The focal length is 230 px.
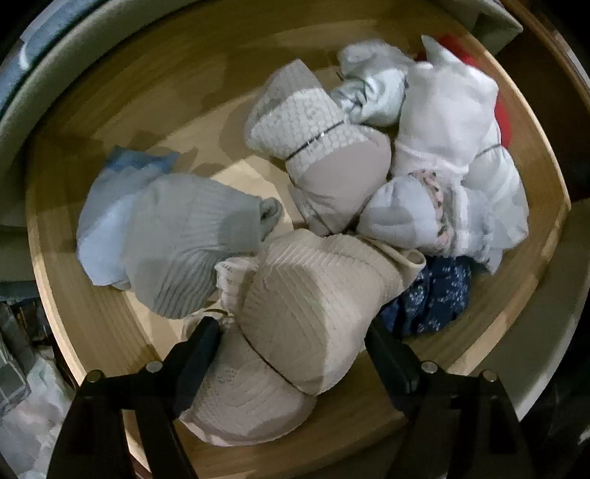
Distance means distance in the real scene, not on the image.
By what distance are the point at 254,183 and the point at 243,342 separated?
105 mm

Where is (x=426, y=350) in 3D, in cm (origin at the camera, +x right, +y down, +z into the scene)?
(8.2, 6.7, 11.4)

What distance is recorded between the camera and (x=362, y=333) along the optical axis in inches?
3.51

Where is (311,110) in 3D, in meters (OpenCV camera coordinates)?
(0.009, -0.070, 0.111)

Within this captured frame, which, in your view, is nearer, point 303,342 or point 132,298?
point 303,342

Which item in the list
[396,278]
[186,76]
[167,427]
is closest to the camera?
[167,427]

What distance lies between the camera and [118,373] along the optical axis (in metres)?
0.090

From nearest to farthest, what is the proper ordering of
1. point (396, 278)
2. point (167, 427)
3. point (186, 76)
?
point (167, 427)
point (396, 278)
point (186, 76)

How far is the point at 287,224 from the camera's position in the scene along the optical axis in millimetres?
156

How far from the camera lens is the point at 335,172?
0.118m

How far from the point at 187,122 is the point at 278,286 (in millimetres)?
156

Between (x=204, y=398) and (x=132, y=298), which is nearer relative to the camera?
(x=204, y=398)

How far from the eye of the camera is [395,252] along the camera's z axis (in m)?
0.107

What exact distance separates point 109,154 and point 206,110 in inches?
3.88

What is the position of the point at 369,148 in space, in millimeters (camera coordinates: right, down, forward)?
(41, -51, 117)

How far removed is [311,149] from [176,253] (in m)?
0.088

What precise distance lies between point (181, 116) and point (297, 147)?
0.380 ft

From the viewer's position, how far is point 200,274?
0.110 m

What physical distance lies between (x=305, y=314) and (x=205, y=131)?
15.4 centimetres

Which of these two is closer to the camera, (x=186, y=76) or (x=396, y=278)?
(x=396, y=278)

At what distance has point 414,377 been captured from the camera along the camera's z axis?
0.197 feet

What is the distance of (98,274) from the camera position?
10.3 centimetres

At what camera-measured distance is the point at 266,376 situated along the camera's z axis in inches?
3.44
